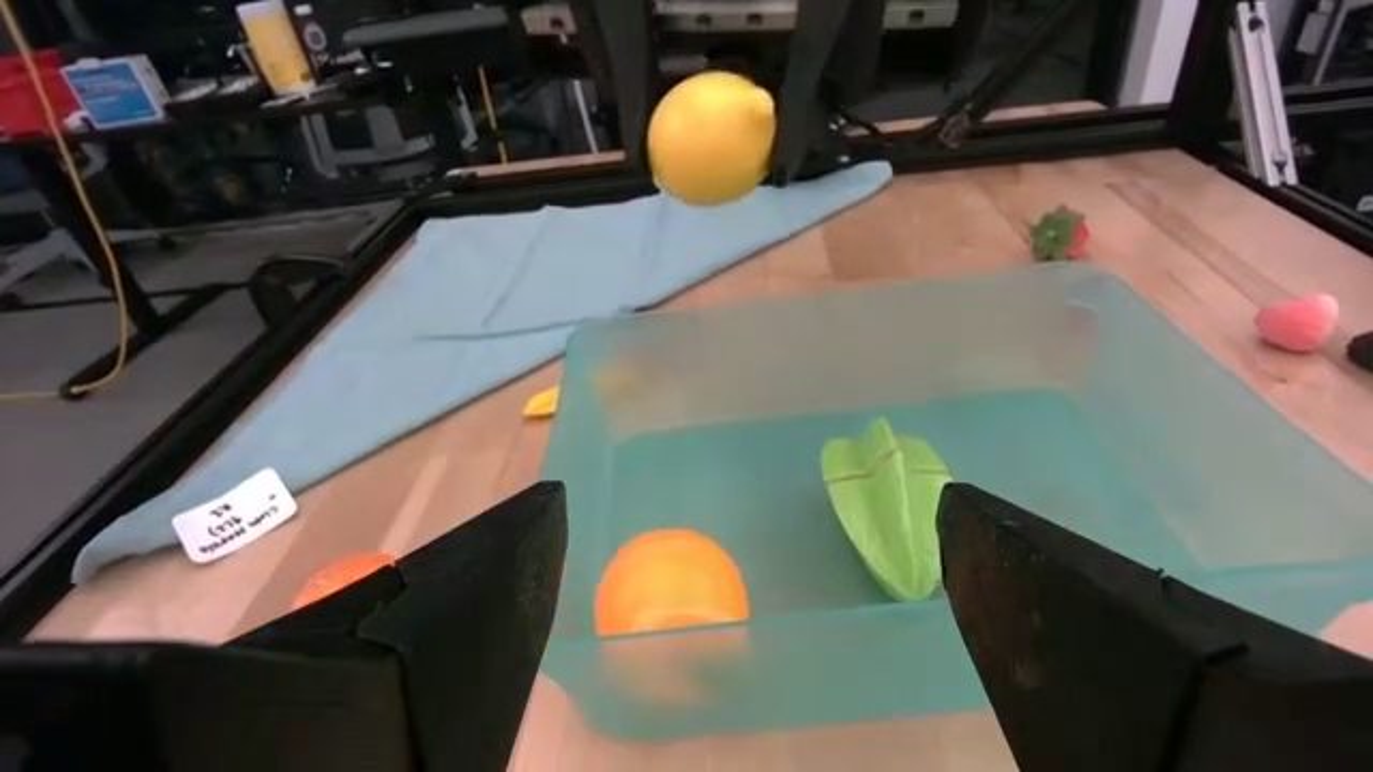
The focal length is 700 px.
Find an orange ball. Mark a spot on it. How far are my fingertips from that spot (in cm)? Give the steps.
Where the fingertips would meet: at (757, 514), depth ~ 11.0 cm
Orange ball: at (670, 588), depth ~ 22.2 cm
Ahead = object depth - fingertip depth = 22.2 - 11.0 = 11.2 cm
Right of the fingertips ~ -1.7 cm
Down from the fingertips ~ 4.3 cm
Total distance = sqrt(ahead**2 + right**2 + down**2) = sqrt(11.2**2 + (-1.7)**2 + 4.3**2) = 12.1 cm
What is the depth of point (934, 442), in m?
0.34
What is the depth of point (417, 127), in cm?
264.4
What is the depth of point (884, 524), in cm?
25.5
